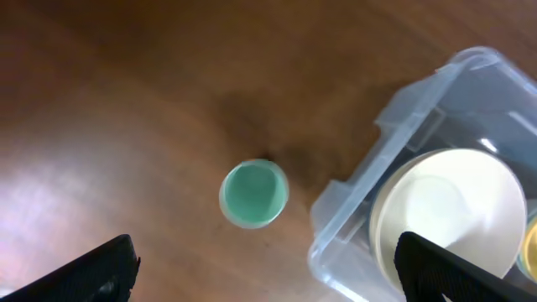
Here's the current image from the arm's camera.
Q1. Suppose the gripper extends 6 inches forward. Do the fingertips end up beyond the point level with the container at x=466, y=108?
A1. No

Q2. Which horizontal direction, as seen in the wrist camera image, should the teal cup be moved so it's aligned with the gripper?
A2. Right

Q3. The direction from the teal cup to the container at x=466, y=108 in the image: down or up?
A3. Up

